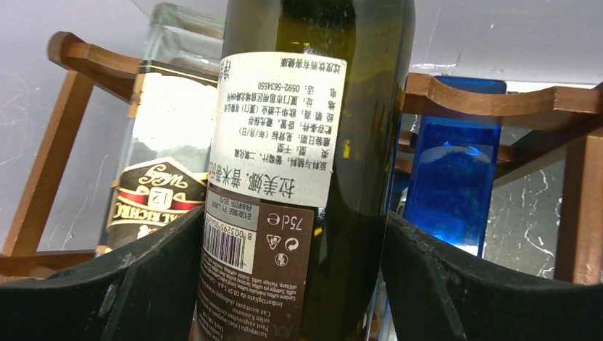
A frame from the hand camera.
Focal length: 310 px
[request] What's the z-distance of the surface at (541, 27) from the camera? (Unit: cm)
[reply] 35.7 cm.
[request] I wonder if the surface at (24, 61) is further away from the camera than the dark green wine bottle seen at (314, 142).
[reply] Yes.
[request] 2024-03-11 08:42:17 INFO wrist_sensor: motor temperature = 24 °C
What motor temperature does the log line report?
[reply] The log reports a motor temperature of 24 °C.
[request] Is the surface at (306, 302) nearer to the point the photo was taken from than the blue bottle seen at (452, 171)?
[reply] Yes.
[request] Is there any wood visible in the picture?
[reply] Yes, there is wood.
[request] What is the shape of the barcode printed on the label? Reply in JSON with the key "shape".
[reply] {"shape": "rectangle"}
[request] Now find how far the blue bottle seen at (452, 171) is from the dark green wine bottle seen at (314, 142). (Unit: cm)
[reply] 19.3 cm.
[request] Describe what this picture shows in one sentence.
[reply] A dark wine bottle with a white Chinese label is held upside down by dark gripper fingers, with other bottles and a wooden rack behind it.
